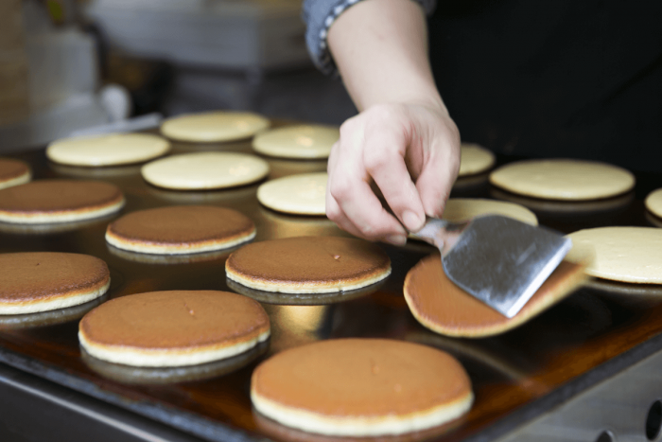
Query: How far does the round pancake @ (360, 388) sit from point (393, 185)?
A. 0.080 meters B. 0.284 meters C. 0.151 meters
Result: C
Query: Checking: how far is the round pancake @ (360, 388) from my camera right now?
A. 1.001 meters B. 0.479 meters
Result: B
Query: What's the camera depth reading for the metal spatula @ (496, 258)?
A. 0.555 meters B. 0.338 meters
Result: A
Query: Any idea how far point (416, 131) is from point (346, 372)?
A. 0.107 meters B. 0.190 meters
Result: B
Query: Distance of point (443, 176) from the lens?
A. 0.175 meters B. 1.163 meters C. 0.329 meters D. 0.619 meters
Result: D
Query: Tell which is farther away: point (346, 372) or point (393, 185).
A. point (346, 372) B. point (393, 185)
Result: B
